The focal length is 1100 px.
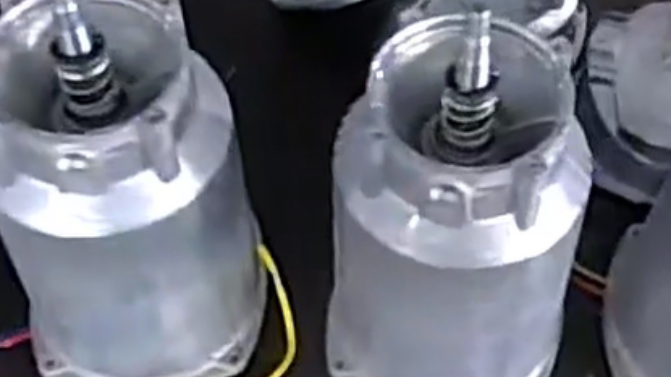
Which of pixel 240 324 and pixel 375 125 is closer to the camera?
pixel 375 125

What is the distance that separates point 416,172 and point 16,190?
0.177 m

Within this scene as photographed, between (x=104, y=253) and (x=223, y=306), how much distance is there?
0.099 metres

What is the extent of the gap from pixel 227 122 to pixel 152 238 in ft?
0.210

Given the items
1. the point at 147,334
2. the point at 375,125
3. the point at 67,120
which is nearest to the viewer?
the point at 375,125

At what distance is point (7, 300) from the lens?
64.8 cm

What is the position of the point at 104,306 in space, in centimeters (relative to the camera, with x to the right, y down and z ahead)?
(-11.3, 5.8, 55.4)

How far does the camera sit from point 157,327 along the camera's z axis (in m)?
0.575

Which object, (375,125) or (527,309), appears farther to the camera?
(527,309)

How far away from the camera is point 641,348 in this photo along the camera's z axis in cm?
60.8

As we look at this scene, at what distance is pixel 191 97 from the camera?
0.506m

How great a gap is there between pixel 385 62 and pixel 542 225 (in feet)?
0.328

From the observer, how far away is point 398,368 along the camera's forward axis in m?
0.588

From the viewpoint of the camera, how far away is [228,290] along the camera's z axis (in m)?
0.594

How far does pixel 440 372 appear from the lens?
1.869 feet

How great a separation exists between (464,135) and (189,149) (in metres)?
0.125

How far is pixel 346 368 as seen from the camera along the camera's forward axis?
0.626 metres

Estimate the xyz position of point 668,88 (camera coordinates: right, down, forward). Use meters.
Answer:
(0.205, -0.062, 0.661)

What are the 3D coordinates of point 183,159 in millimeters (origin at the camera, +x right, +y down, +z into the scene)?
(-68, -13, 505)

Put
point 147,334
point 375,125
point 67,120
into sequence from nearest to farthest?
point 375,125 → point 67,120 → point 147,334

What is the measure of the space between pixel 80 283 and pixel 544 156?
0.233 m

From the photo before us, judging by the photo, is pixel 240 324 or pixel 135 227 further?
pixel 240 324

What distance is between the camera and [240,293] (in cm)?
61.2
